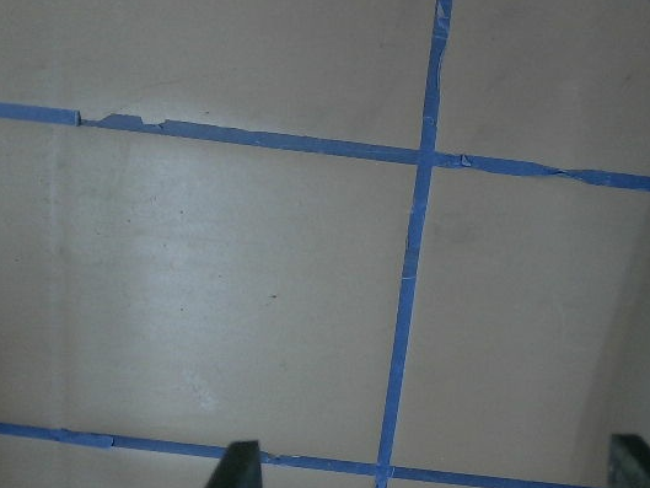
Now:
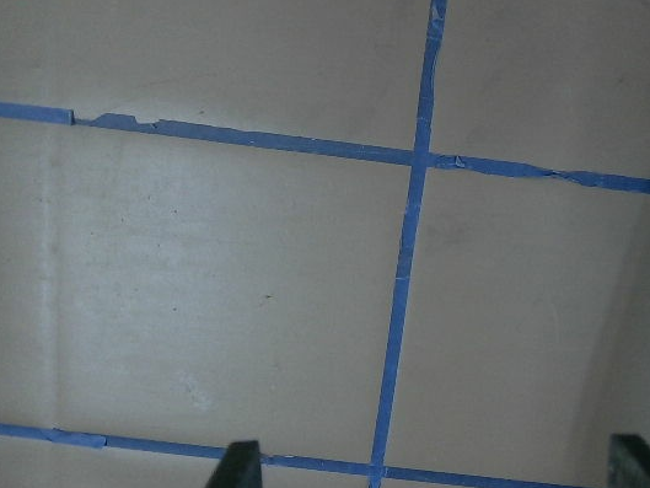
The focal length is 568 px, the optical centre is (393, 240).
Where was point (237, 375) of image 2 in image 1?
[244, 375]
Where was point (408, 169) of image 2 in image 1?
[414, 168]
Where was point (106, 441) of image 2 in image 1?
[113, 442]
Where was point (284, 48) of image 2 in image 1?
[290, 48]
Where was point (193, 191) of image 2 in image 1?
[199, 191]
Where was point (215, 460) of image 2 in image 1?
[216, 460]
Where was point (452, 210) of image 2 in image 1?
[459, 210]
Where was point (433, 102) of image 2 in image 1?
[439, 101]
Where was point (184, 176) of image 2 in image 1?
[191, 176]
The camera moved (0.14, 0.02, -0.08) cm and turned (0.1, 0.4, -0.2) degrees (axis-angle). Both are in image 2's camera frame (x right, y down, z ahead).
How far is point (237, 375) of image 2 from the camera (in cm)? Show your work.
In image 1: (244, 375)
Lens distortion: small
Corrected for the turn = (244, 375) rotated by (-0.1, -0.4, 0.2) degrees = (239, 376)
Shift in x = 239 - 237 = 2 px, too small to triangulate
Depth ≈ 41.8 cm
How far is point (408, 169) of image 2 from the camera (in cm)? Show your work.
In image 1: (414, 168)
Lens distortion: small
Corrected for the turn = (414, 168) rotated by (-0.1, -0.4, 0.2) degrees = (410, 169)
Shift in x = 410 - 408 = 2 px, too small to triangulate
Depth ≈ 38.3 cm
